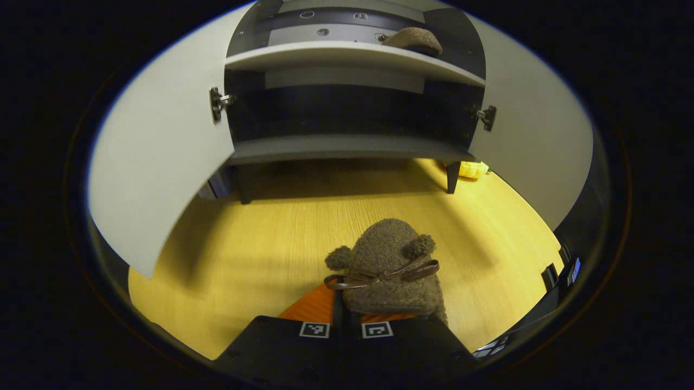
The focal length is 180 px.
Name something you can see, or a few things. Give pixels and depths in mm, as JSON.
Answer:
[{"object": "cabinet", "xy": [347, 149], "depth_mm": 254}]

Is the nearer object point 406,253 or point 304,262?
point 406,253

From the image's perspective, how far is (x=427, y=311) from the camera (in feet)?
0.26

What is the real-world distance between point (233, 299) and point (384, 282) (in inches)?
8.54

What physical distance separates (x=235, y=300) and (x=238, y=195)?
269 millimetres

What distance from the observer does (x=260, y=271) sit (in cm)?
21.1

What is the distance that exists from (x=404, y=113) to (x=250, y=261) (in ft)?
1.96

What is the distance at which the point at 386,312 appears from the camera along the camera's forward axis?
8.6 cm

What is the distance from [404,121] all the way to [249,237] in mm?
522

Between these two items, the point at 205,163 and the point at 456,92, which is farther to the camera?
the point at 456,92

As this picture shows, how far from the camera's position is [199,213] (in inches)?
11.54

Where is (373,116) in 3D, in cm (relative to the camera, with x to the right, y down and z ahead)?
(8.2, -28.1, 47.3)

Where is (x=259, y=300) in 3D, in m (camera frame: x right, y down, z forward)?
(-0.116, 0.158, 0.173)

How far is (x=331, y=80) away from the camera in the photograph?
0.39m

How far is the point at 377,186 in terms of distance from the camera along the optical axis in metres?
0.39

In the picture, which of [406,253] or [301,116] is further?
[301,116]

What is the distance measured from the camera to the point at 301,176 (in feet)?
1.35

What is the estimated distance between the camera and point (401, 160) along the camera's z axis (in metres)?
0.49
